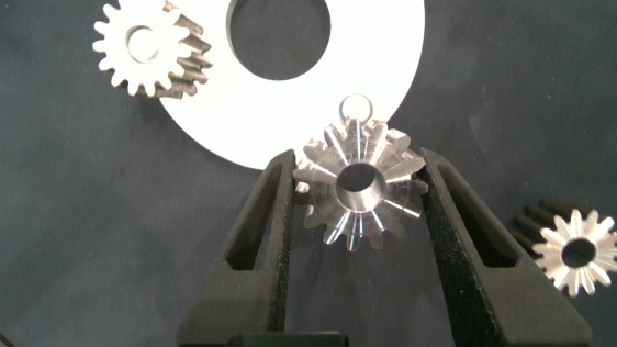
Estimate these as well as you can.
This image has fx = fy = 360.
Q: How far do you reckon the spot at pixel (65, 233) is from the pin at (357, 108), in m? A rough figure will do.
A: Approximately 0.18 m.
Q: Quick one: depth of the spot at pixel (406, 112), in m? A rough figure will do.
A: Approximately 0.18 m.
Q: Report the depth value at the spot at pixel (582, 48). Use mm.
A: Approximately 165 mm.
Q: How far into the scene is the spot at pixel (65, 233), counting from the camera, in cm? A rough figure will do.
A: Approximately 21 cm.
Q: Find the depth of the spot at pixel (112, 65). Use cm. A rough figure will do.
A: Approximately 15 cm.
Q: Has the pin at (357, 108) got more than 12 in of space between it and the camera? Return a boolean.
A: False
